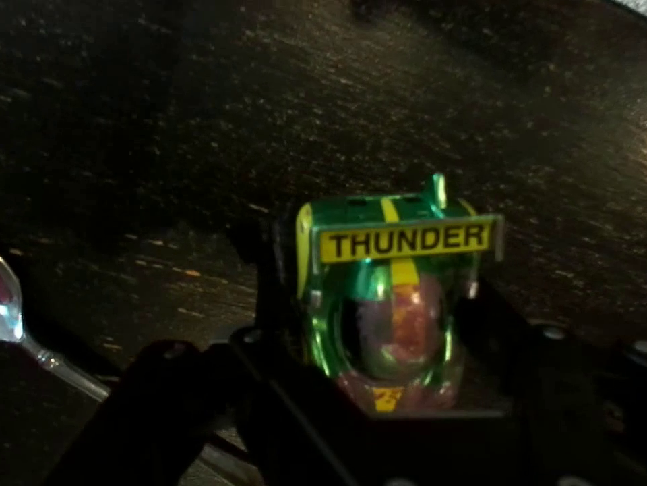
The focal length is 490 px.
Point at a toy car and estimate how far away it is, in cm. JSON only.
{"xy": [389, 248], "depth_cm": 13.1}
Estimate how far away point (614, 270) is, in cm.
22.4
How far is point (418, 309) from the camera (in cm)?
13.5
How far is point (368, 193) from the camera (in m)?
0.196
